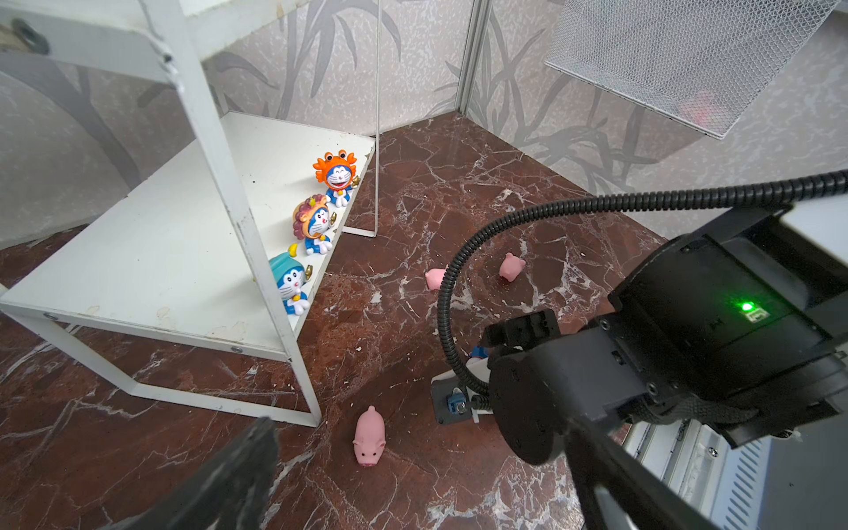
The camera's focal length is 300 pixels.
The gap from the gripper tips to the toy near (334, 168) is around 24 cm.
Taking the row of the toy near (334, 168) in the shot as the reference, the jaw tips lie below it.
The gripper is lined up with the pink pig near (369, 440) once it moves 5 cm to the left and 20 cm down.
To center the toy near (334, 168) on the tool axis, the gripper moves 8 cm to the left and 4 cm up.
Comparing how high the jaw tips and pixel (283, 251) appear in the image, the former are lower.
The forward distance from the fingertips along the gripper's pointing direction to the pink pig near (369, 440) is 13 cm.
